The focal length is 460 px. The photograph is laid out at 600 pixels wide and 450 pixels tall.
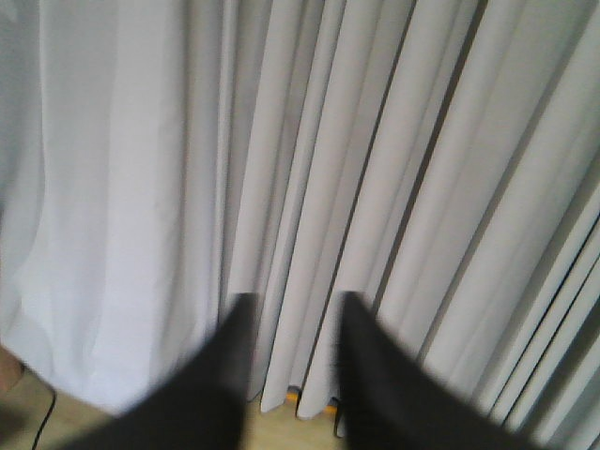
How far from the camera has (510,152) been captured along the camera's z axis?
0.851 metres

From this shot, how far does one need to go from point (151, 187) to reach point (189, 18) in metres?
0.318

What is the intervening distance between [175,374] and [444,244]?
3.040ft

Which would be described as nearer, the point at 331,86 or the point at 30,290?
the point at 331,86

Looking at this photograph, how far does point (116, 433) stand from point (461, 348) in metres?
1.056

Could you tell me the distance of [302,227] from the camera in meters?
0.956

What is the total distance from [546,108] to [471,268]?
328 mm

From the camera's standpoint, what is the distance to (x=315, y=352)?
113.2cm

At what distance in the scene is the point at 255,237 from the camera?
1.024m

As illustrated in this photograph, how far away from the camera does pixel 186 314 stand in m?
1.112

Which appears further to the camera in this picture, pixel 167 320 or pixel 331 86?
pixel 167 320

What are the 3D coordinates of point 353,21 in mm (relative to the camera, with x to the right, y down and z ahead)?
(89, -337, 758)

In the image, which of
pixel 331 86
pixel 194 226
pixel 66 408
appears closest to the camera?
pixel 331 86

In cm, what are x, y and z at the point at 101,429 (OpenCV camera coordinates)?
(-2.7, 2.8, 6.4)

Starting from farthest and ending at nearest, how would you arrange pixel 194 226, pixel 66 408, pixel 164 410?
pixel 66 408, pixel 194 226, pixel 164 410

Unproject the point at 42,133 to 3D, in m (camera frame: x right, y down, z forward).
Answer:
(-0.470, -0.168, 0.853)

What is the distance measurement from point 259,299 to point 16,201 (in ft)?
1.889

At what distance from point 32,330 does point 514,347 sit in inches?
40.71

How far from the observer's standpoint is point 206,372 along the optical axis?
0.089 metres

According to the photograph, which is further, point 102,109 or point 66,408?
point 66,408

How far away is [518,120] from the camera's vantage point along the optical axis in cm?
82.1

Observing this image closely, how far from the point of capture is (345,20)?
0.760 metres

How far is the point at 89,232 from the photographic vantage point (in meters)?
0.964
